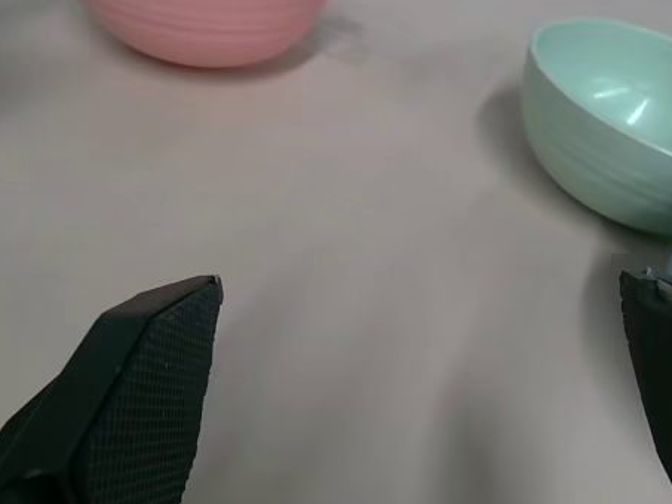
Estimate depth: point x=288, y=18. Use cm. around 27 centimetres
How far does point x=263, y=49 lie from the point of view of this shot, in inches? around 11 inches
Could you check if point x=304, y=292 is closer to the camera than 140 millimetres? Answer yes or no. no
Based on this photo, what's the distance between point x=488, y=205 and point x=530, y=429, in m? around 0.11 metres
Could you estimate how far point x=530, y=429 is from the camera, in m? around 0.18 metres
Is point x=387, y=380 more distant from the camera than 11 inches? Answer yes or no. no
